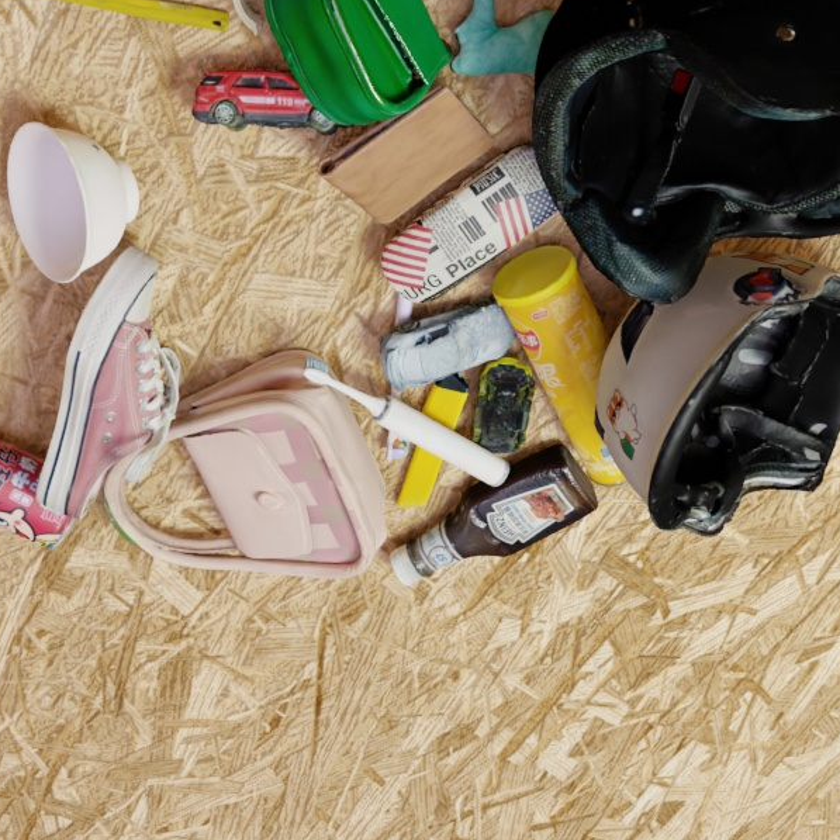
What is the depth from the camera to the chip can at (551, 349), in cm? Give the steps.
Edge pixels: (510, 259), (623, 480)
True size across the line of sight ≈ 20.8 cm
Size in pixels = √((623 − 510)² + (480 − 259)²) = 248 px
Focal length ≈ 1290 px
Distance from the camera = focal length × true size ÷ size in pixels = 1290 × 20.8 ÷ 248 = 108.2 cm
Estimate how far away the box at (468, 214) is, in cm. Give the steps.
Edge pixels: (392, 288), (541, 175)
True size across the line of sight ≈ 14.8 cm
Size in pixels = √((541 − 392)² + (288 − 175)²) = 187 px
Distance from the camera = focal length × true size ÷ size in pixels = 1290 × 14.8 ÷ 187 = 102.1 cm
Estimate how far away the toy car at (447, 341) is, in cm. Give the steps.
Edge pixels: (381, 366), (511, 326)
True size across the line of sight ≈ 11.3 cm
Size in pixels = √((511 − 381)² + (366 − 326)²) = 136 px
Distance from the camera = focal length × true size ÷ size in pixels = 1290 × 11.3 ÷ 136 = 107.2 cm
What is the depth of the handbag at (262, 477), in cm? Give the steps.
Edge pixels: (102, 486), (384, 486)
True size across the line of sight ≈ 24.4 cm
Size in pixels = 384 − 102 = 282 px
Distance from the camera = focal length × true size ÷ size in pixels = 1290 × 24.4 ÷ 282 = 111.6 cm
